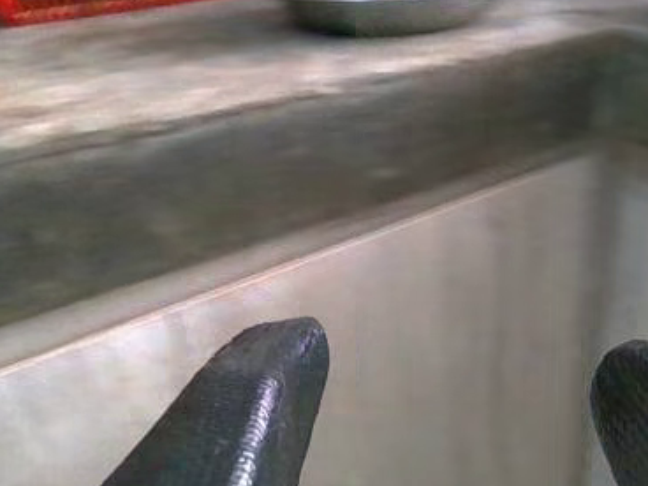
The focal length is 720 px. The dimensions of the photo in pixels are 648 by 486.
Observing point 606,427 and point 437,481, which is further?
point 437,481

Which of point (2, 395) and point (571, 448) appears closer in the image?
point (2, 395)

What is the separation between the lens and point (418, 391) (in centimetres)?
49.4

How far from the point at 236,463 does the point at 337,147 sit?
1.083 ft

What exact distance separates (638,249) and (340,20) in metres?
0.28

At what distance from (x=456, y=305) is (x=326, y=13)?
0.698 ft

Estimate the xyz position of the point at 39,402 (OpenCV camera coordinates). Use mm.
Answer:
(-133, 76, 353)

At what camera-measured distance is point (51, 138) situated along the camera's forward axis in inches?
12.92

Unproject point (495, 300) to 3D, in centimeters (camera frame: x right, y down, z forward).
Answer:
(12.3, 4.1, 50.1)

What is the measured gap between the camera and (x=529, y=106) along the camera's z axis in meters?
0.45

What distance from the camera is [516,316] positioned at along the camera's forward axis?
51.9 cm

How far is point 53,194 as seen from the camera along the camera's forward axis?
32.2cm

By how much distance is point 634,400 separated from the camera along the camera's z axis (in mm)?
88

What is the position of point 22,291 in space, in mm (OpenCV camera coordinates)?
(-131, 22, 331)

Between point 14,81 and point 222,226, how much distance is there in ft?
0.54

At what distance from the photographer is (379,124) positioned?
396 mm

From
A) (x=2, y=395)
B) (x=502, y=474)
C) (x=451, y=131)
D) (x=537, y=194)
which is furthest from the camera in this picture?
(x=502, y=474)

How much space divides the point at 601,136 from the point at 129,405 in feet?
1.17

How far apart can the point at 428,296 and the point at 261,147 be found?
0.16 metres

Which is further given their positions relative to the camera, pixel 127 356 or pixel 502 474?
pixel 502 474

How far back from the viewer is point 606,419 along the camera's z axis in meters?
0.10

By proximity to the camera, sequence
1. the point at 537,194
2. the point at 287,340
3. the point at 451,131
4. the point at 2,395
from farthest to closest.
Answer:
the point at 537,194, the point at 451,131, the point at 2,395, the point at 287,340

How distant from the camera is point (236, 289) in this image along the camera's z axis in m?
0.39
